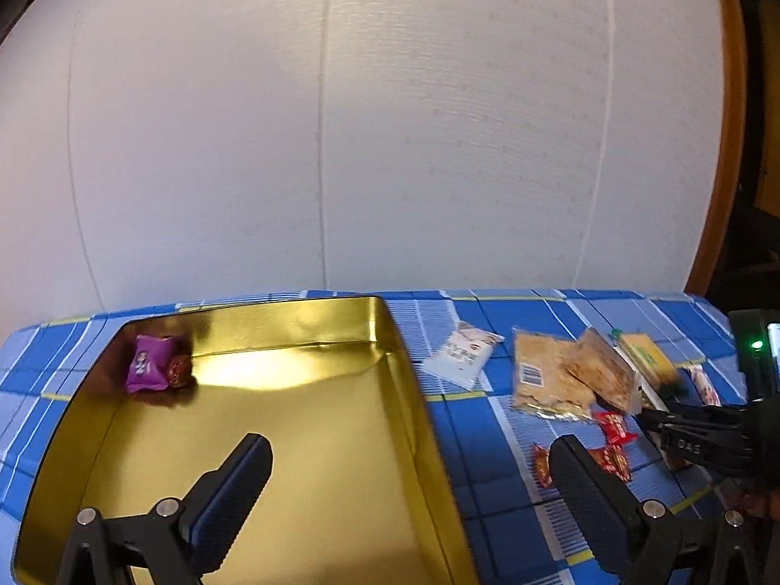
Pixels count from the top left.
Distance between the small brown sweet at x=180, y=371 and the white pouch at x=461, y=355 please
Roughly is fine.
Approx. 10 inches
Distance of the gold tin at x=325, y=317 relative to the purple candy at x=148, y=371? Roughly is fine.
Approx. 7 inches
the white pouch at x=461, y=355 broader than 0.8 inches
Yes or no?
Yes
